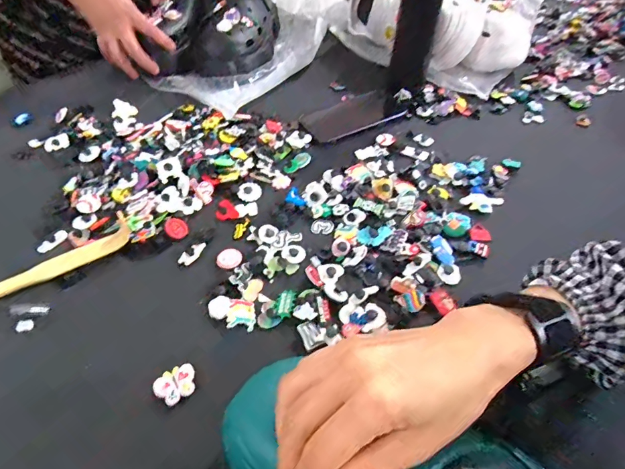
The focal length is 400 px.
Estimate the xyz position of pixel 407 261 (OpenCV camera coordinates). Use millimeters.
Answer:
(107, 31, 453)

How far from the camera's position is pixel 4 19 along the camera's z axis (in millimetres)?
695

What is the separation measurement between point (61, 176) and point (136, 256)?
18.6 centimetres

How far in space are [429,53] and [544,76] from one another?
0.232 m

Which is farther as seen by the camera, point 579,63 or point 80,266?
point 579,63

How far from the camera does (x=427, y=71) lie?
2.274 ft

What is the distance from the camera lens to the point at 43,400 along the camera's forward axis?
348mm

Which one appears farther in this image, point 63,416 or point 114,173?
point 114,173

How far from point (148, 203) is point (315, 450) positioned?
38.1cm

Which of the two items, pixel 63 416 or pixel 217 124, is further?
pixel 217 124

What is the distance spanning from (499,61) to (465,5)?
0.400ft

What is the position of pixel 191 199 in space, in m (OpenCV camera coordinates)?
(-0.152, -0.044, 0.504)

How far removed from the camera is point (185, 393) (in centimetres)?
35.1

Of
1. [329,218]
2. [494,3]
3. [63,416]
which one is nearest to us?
[63,416]

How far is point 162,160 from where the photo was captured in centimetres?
52.6

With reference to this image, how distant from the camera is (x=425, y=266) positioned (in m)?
0.448

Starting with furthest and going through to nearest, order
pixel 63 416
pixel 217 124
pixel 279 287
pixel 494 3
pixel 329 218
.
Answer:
1. pixel 494 3
2. pixel 217 124
3. pixel 329 218
4. pixel 279 287
5. pixel 63 416

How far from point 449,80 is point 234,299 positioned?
53.8cm

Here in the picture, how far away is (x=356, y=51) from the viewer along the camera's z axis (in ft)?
2.443

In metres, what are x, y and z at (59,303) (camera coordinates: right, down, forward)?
(-0.255, 0.069, 0.407)

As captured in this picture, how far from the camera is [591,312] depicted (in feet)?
0.881

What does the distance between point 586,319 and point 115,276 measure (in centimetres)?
42.3

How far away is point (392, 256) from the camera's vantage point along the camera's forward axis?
0.456 metres
